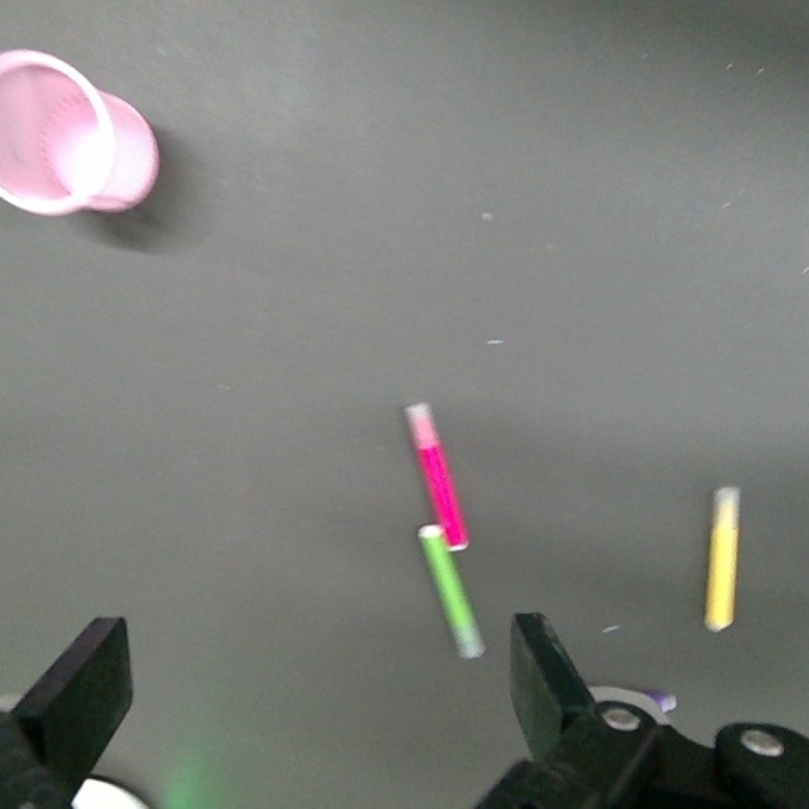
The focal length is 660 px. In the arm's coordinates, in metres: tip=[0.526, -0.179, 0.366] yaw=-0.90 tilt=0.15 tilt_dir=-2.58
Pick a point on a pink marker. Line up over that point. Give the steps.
Pink marker: pixel (428, 445)
Going straight down, the gripper lands at: (358, 379)
Offset right in the picture ≈ 0.057 m
Offset up in the picture ≈ -0.054 m
Picture right, in the arm's axes = (cos(yaw), sin(yaw)) = (cos(-0.90), sin(-0.90)) = (0.622, -0.783)
Picture up, in the arm's axes = (-sin(yaw), cos(yaw)) = (0.783, 0.622)
Move = offset right · picture right + offset up · picture up = 0.057 · (0.622, -0.783) + (-0.054) · (0.783, 0.622) = (-0.007, -0.078) m
New position = tip + move = (0.526, -0.179) + (-0.007, -0.078) = (0.519, -0.257) m
Distance to move = √((-0.007)² + (-0.078)²) = 0.078 m
Lined up before the move (within 0.02 m)? 0.078 ≥ 0.02, so no
